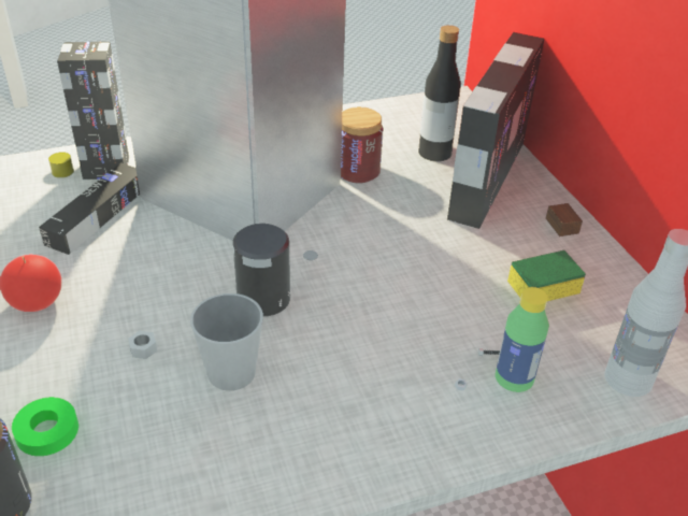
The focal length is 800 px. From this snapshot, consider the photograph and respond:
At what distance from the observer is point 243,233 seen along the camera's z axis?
1053 millimetres

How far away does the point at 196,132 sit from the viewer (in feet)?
3.70

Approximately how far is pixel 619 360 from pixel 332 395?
0.35 meters

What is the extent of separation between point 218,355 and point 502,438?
348 millimetres

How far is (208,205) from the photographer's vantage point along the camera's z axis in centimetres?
120.3

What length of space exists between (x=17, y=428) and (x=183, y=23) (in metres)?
0.53

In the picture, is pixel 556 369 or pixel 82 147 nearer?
pixel 556 369

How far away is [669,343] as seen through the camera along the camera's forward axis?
950 millimetres

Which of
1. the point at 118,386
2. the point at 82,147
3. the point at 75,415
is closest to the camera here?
the point at 75,415

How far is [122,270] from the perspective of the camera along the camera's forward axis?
3.795 feet

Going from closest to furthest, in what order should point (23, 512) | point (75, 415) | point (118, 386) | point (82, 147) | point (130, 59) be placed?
point (23, 512)
point (75, 415)
point (118, 386)
point (130, 59)
point (82, 147)

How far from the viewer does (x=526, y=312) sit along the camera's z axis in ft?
3.06

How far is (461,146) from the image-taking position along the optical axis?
1180mm

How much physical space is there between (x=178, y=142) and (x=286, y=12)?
0.850 feet

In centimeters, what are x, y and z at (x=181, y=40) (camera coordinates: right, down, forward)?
(-21.2, -28.3, 104.4)

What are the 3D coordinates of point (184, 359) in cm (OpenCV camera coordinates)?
(-20.5, 13.0, 102.8)

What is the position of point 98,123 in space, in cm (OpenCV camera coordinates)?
(-38.7, -21.2, 126.2)

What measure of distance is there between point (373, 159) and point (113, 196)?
0.42 meters

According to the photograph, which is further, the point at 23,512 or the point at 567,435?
the point at 567,435

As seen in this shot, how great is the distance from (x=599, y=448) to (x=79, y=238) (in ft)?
2.55

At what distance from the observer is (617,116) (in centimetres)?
118.1

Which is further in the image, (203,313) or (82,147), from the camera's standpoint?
(82,147)

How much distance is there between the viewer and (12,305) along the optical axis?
1.06 metres
